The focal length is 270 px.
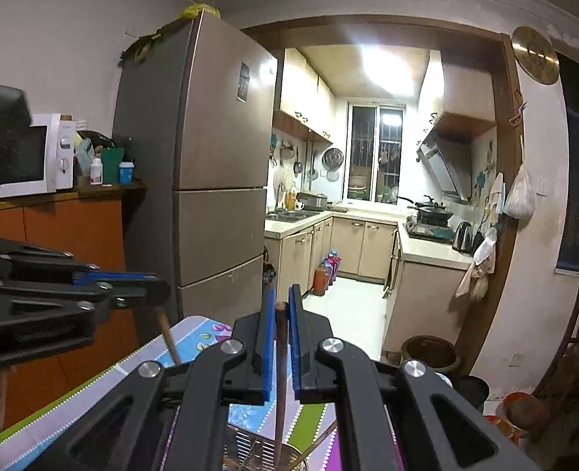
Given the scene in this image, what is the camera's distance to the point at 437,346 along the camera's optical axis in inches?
52.90

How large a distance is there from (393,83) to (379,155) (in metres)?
1.041

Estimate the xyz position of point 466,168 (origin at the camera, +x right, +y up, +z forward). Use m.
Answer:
(1.404, 0.518, 1.707)

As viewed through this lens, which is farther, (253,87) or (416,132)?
(416,132)

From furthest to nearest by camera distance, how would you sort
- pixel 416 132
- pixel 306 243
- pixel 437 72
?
pixel 416 132
pixel 306 243
pixel 437 72

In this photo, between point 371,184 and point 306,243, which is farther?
point 371,184

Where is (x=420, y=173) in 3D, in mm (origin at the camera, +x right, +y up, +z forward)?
(1628, 762, 2929)

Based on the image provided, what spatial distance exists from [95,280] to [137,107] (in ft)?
3.665

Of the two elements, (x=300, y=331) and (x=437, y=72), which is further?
(x=437, y=72)

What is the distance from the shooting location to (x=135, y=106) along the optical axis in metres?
0.908

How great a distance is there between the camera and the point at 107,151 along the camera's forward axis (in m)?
0.737

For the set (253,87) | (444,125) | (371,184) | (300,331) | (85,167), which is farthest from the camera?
(371,184)

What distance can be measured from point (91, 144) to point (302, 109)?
1.806 meters

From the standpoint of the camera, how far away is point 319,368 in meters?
0.073

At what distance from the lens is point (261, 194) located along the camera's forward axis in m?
1.261

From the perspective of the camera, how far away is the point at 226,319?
1.157 metres

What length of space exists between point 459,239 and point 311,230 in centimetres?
125.3

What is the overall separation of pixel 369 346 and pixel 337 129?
265.2 cm

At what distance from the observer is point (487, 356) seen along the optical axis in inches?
41.97

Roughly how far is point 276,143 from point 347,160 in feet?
3.926

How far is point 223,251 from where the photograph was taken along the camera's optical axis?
1.065m

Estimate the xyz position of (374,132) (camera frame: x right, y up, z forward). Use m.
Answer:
(1.128, 1.347, 3.179)

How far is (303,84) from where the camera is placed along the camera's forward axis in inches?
82.99
